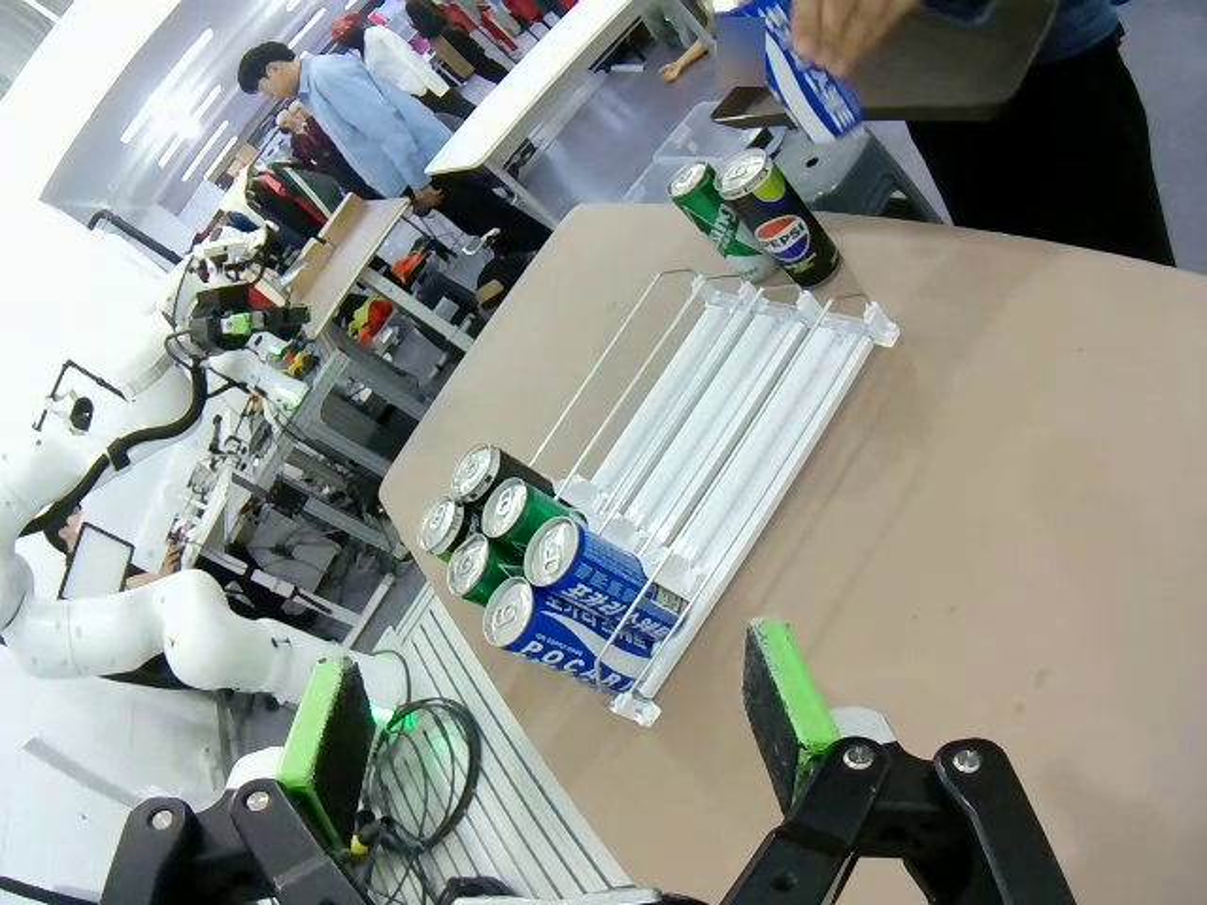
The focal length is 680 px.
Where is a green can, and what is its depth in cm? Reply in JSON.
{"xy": [479, 564], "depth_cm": 52.0}
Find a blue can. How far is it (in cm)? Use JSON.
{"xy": [530, 623], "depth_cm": 45.3}
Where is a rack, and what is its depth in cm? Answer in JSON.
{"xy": [693, 457], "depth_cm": 61.6}
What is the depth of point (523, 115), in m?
1.839
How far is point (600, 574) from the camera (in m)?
0.465
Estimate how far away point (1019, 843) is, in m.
0.069
